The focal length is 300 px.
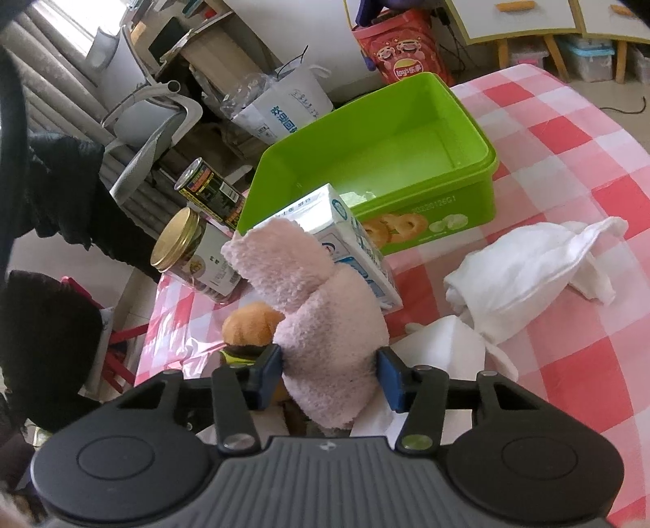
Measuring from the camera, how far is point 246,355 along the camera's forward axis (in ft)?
0.635

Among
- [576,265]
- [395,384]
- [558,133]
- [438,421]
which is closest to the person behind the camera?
[438,421]

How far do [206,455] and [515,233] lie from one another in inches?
7.34

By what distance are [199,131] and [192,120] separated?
2.054 feet

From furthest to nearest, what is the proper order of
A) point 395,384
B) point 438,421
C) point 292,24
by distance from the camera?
1. point 292,24
2. point 395,384
3. point 438,421

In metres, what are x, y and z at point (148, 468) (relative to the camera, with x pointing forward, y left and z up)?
(0.043, 0.034, -0.036)

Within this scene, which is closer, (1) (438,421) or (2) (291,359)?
(1) (438,421)

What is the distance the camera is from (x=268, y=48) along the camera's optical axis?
1053 mm

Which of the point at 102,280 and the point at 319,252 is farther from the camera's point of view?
the point at 102,280

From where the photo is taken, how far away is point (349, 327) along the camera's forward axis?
13.1 cm

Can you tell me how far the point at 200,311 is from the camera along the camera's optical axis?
1.321ft

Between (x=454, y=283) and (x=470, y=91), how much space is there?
323 millimetres

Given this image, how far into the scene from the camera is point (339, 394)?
0.431 feet

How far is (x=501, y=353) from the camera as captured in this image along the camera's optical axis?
0.154 m

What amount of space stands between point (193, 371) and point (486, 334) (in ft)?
1.087

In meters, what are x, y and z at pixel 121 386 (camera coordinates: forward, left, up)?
(1.119, 0.961, -0.486)

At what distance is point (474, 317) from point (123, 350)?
5.317 ft

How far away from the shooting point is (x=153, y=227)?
148.2cm

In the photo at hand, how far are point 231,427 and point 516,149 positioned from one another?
0.316 meters

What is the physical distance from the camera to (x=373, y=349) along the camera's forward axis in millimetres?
133

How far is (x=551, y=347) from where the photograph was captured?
14.9 centimetres

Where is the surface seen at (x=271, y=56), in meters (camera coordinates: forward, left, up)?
(1.112, 0.261, 1.054)

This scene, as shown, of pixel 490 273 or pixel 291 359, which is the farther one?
pixel 490 273
